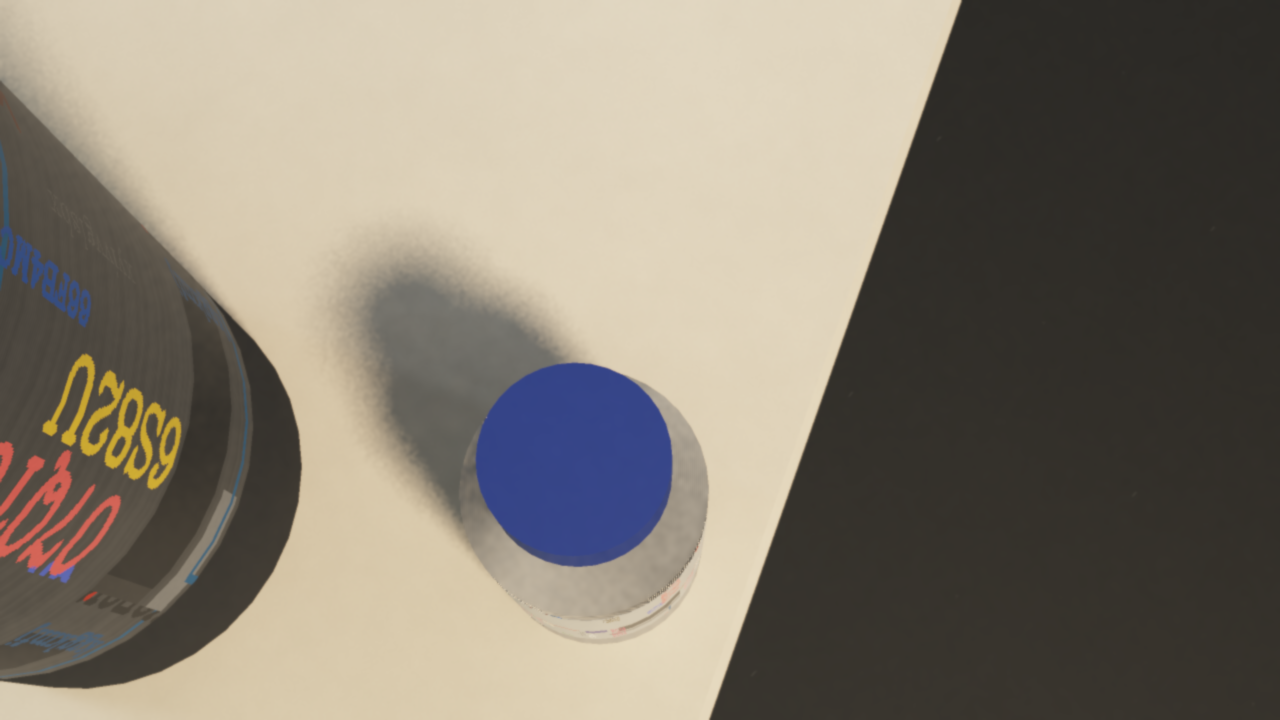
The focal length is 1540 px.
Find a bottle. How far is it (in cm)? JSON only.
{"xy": [587, 501], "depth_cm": 23.3}
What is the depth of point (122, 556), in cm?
24.5
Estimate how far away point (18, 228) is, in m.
0.185
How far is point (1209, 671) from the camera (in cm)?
109.6
